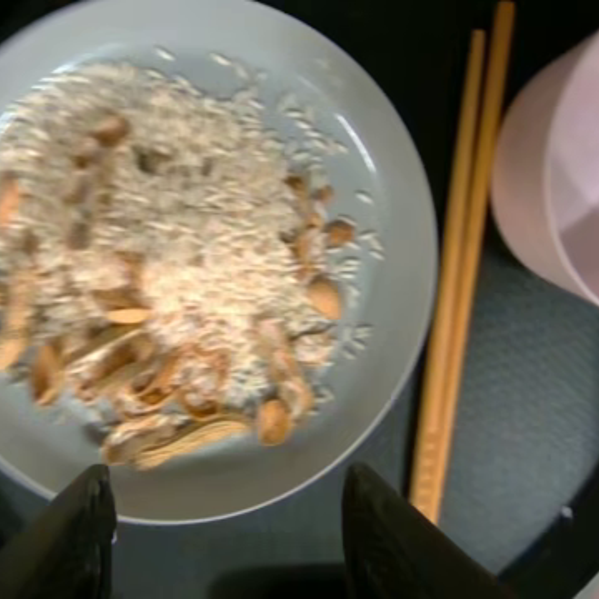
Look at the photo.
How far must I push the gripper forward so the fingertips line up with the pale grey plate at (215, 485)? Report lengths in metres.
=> 0.090
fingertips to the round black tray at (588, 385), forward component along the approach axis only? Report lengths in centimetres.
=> 14.8
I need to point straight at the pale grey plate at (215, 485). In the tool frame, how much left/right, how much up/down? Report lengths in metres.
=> 0.006 to the left; 0.089 down
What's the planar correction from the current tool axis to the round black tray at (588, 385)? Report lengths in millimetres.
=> 175 to the right; 81 down
